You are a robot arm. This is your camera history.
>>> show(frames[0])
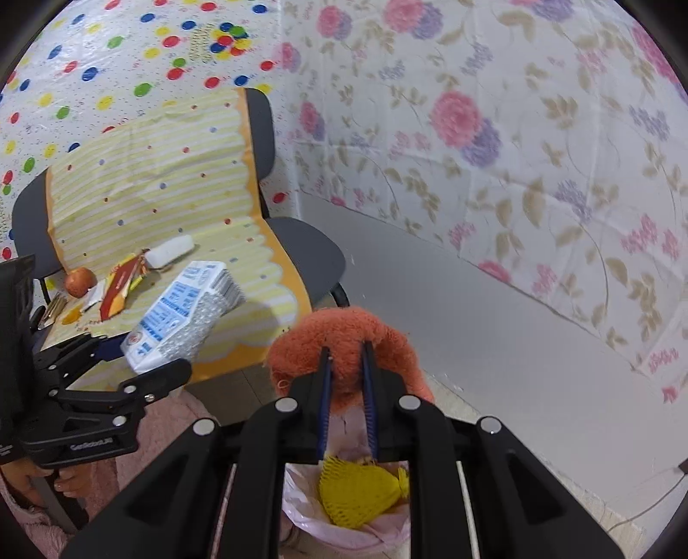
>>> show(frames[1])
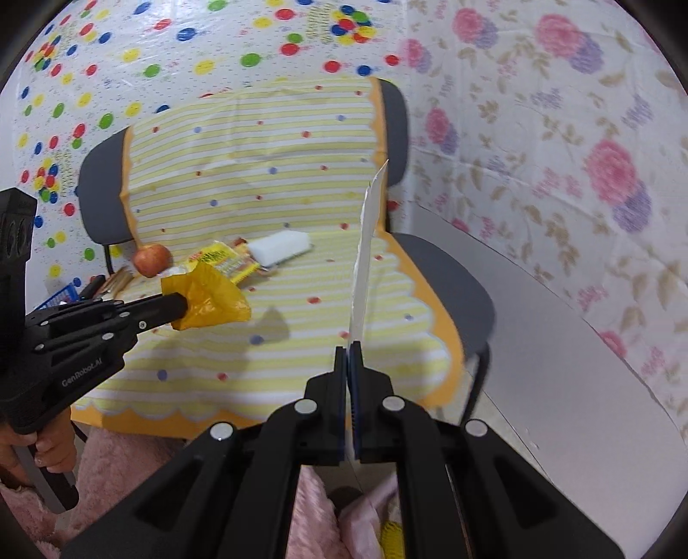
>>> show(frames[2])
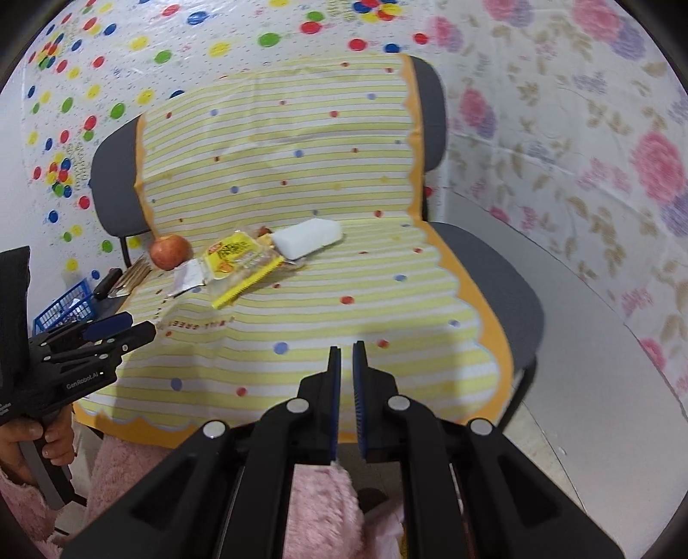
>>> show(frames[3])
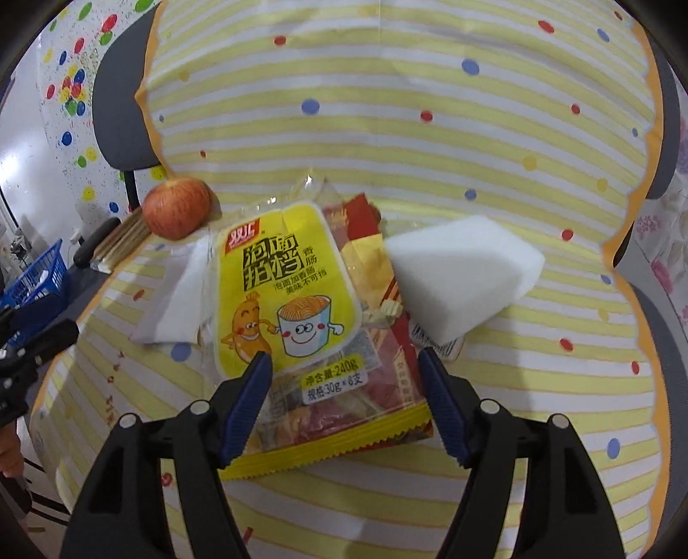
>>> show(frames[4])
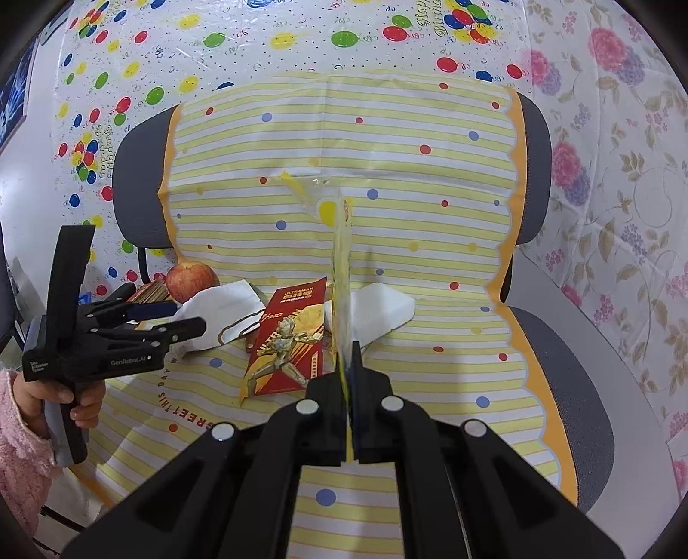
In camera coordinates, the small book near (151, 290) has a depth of 0.386 m.
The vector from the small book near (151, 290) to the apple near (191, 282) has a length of 0.109 m.
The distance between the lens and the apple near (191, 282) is 0.370 m.
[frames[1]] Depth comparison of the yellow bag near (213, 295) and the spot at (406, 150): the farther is the spot at (406, 150).
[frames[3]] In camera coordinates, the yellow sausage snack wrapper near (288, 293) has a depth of 0.138 m.
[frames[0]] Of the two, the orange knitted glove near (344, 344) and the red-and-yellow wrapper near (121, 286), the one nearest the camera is the orange knitted glove.
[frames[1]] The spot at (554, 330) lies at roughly 0.424 m from the camera.
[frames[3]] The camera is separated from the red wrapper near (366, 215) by 0.175 m.
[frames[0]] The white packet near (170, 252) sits 0.434 m from the camera.
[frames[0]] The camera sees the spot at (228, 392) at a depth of 0.724 m.
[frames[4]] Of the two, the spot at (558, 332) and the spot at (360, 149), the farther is the spot at (558, 332).
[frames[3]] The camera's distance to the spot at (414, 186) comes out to 0.222 m.
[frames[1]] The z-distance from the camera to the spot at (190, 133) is 0.395 m.
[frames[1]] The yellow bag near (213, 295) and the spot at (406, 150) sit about 0.484 m from each other.
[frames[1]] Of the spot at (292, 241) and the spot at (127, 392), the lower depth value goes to the spot at (127, 392).
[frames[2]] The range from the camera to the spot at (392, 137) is 0.415 m.
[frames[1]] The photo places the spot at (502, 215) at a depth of 0.507 m.
